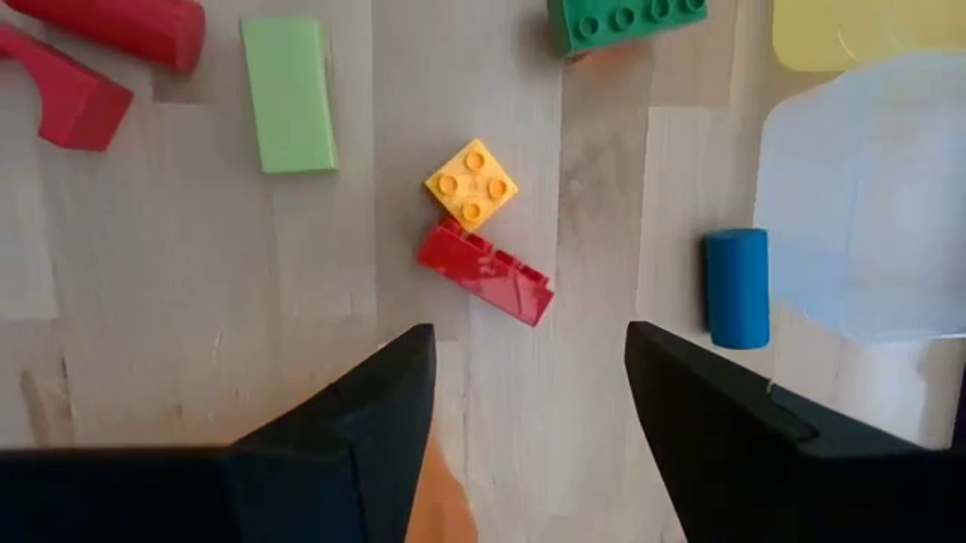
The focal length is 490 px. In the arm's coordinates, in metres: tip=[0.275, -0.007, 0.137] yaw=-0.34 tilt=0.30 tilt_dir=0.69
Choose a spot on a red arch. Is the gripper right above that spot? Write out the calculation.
Red arch: at (85, 100)
Where the gripper would land: (465, 287)
Offset right in the image: about -0.145 m
Offset up in the image: about 0.074 m
Image right, in the arm's axes = (cos(yaw), sin(yaw)) = (cos(-0.34), sin(-0.34)) = (0.943, -0.333)
Image up, in the arm's axes = (-sin(yaw), cos(yaw)) = (0.333, 0.943)
Move = offset right * image right + offset up * image up = -0.145 * (0.943, -0.333) + 0.074 * (0.333, 0.943) = (-0.112, 0.118) m
Target = tip + move = (0.275, -0.007) + (-0.112, 0.118) = (0.163, 0.111) m
Length of the move = sqrt((-0.112)^2 + 0.118^2) = 0.163 m
Lined up (within 0.02 m)? 0.163 >= 0.02, so no
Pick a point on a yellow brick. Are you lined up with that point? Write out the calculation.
Yellow brick: at (471, 186)
Where the gripper would land: (465, 287)
Offset right in the image: about 0.004 m
Offset up in the image: about 0.045 m
Image right, in the arm's axes = (cos(yaw), sin(yaw)) = (cos(-0.34), sin(-0.34)) = (0.943, -0.333)
Image up, in the arm's axes = (-sin(yaw), cos(yaw)) = (0.333, 0.943)
Move = offset right * image right + offset up * image up = 0.004 * (0.943, -0.333) + 0.045 * (0.333, 0.943) = (0.019, 0.041) m
Target = tip + move = (0.275, -0.007) + (0.019, 0.041) = (0.294, 0.034) m
Length of the move = sqrt(0.019^2 + 0.041^2) = 0.045 m
Lined up (within 0.02 m)? 0.045 >= 0.02, so no
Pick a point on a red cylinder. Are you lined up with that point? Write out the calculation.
Red cylinder: at (153, 29)
Where the gripper would land: (465, 287)
Offset right in the image: about -0.121 m
Offset up in the image: about 0.102 m
Image right, in the arm's axes = (cos(yaw), sin(yaw)) = (cos(-0.34), sin(-0.34)) = (0.943, -0.333)
Image up, in the arm's axes = (-sin(yaw), cos(yaw)) = (0.333, 0.943)
Move = offset right * image right + offset up * image up = -0.121 * (0.943, -0.333) + 0.102 * (0.333, 0.943) = (-0.080, 0.136) m
Target = tip + move = (0.275, -0.007) + (-0.080, 0.136) = (0.195, 0.129) m
Length of the move = sqrt((-0.080)^2 + 0.136^2) = 0.158 m
Lined up (within 0.02 m)? 0.158 >= 0.02, so no
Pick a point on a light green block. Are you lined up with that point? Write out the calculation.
Light green block: at (283, 39)
Where the gripper would land: (465, 287)
Offset right in the image: about -0.074 m
Offset up in the image: about 0.102 m
Image right, in the arm's axes = (cos(yaw), sin(yaw)) = (cos(-0.34), sin(-0.34)) = (0.943, -0.333)
Image up, in the arm's axes = (-sin(yaw), cos(yaw)) = (0.333, 0.943)
Move = offset right * image right + offset up * image up = -0.074 * (0.943, -0.333) + 0.102 * (0.333, 0.943) = (-0.036, 0.121) m
Target = tip + move = (0.275, -0.007) + (-0.036, 0.121) = (0.239, 0.114) m
Length of the move = sqrt((-0.036)^2 + 0.121^2) = 0.126 m
Lined up (within 0.02 m)? 0.126 >= 0.02, so no
